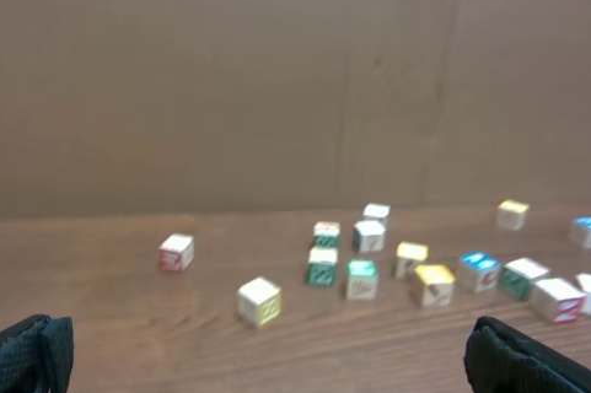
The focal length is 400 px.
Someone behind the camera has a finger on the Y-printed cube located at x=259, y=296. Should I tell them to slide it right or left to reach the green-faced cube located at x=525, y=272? Right.
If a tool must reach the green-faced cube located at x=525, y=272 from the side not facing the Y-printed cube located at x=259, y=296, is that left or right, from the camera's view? Right.
